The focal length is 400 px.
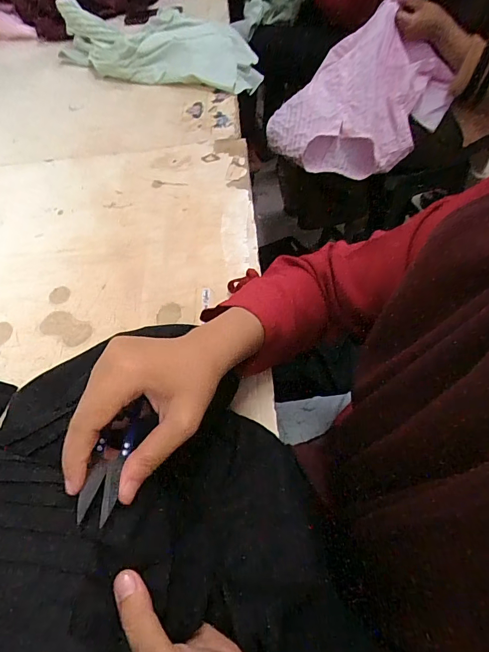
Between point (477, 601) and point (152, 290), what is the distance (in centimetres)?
43.9

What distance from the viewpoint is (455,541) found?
0.35 m

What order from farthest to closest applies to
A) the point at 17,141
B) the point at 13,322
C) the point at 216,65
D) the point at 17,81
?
the point at 17,81 > the point at 216,65 > the point at 17,141 > the point at 13,322

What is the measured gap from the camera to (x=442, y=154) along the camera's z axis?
38.22 inches

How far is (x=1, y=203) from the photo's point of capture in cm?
63.4

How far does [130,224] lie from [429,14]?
2.430ft

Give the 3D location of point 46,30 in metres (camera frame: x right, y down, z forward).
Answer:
(-0.575, -0.858, 1.101)

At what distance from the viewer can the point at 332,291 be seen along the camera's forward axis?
1.288 ft

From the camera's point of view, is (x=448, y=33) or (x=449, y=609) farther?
(x=448, y=33)

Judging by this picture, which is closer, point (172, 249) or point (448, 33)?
point (172, 249)

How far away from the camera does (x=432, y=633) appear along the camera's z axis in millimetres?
307

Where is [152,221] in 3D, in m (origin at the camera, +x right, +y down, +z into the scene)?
(-0.140, -0.158, 0.589)

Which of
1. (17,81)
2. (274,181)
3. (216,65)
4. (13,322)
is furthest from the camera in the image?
(274,181)

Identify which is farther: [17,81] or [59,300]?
[17,81]

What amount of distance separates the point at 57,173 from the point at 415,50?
0.76 m

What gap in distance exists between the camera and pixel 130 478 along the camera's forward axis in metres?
0.24

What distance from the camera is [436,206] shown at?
0.32m

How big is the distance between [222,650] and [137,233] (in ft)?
1.61

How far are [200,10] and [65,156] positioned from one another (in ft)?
2.75

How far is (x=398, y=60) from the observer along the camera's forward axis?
80.4cm

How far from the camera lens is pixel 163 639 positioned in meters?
0.22

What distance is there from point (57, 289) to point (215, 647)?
432 millimetres

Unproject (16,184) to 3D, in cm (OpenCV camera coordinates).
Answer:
(-39.7, -24.7, 66.8)
